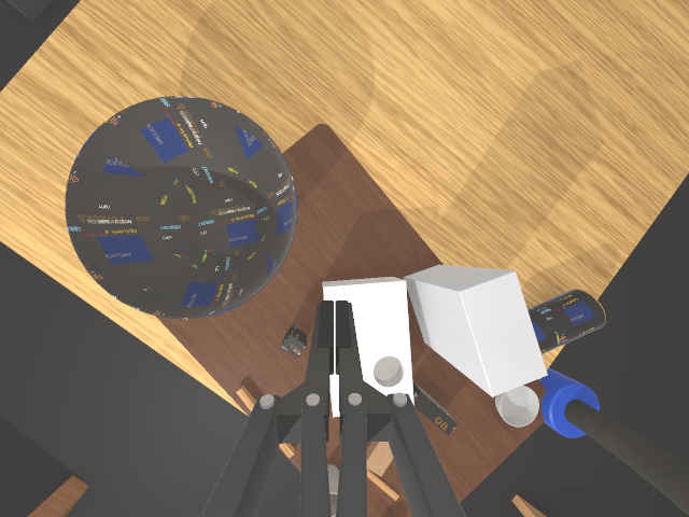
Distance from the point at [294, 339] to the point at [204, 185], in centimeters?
26 cm
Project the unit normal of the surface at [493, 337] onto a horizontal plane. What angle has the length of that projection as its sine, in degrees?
0 deg
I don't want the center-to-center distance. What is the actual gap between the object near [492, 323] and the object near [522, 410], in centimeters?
12 cm
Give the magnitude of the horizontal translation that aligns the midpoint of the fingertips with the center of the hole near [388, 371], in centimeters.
15 cm
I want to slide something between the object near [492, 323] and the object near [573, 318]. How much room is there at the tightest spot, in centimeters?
7 cm
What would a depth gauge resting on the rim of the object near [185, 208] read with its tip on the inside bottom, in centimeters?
12 cm
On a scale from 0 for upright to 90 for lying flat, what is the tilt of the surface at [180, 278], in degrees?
33 deg
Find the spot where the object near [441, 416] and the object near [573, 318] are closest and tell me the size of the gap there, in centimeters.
15 cm
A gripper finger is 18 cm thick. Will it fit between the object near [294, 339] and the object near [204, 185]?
Nope
